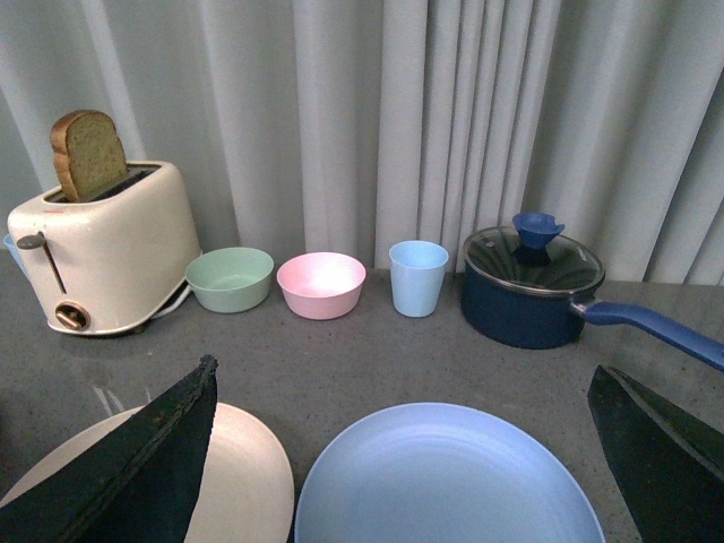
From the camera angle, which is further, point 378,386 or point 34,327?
point 34,327

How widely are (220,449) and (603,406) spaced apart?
0.371 m

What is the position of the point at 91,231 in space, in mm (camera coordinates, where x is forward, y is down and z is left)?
(469, -48, 285)

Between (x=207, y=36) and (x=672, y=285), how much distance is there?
72.2 cm

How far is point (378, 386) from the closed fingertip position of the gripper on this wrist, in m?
0.392

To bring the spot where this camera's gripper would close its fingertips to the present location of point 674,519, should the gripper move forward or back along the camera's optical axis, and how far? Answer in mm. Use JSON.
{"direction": "back", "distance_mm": 24}

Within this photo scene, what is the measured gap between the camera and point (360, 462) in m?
0.386

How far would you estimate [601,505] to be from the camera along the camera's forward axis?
14.35 inches

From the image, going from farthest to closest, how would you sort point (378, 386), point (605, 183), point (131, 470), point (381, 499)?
point (605, 183)
point (378, 386)
point (381, 499)
point (131, 470)

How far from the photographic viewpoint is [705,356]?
412 mm

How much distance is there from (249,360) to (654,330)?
425 mm

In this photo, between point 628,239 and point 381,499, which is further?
point 628,239

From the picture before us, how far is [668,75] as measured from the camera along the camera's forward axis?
1.761 feet

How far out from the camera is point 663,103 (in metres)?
0.550

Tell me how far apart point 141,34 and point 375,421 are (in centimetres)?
54.6

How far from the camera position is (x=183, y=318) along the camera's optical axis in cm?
58.1

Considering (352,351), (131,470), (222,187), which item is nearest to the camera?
(131,470)

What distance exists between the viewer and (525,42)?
510 mm

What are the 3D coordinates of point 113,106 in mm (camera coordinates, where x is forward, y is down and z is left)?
(599, -229, 334)

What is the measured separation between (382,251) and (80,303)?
1.308 feet

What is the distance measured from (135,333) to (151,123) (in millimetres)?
286

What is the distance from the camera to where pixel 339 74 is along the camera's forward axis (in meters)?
0.552

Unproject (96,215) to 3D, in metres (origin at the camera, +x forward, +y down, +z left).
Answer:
(0.474, -0.065, 0.282)

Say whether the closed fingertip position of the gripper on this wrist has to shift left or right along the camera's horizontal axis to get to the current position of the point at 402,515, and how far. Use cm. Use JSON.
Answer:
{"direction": "right", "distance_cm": 2.3}

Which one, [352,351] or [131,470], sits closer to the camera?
[131,470]

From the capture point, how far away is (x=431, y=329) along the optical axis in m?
0.563

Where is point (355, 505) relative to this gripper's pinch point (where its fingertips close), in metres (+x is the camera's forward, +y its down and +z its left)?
(0.257, 0.160, 0.013)
